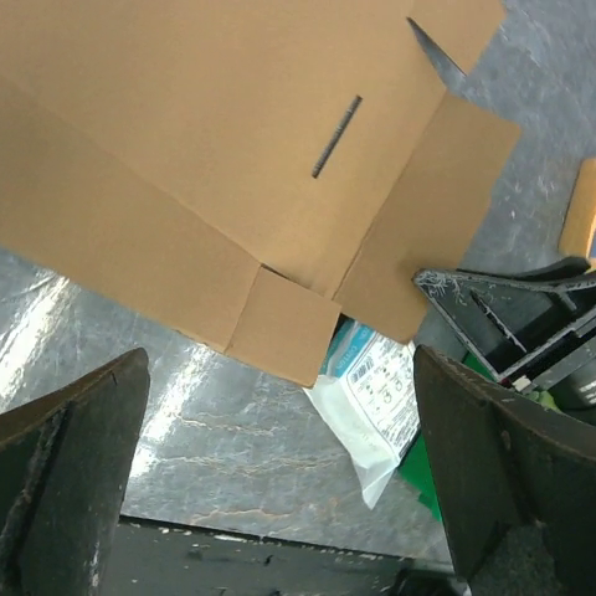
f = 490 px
What forward distance along the gripper's axis separates the fingertips from the box at (243, 168)? Reply in plain English.
The gripper's remaining advance to be level with the box at (243, 168) is 14.4 cm.
Could you tell me how far to the left or right the box at (243, 168) is from the fingers? Reply in plain English.
Taken left-right from the claw, the box at (243, 168) is located 2.0 cm left.
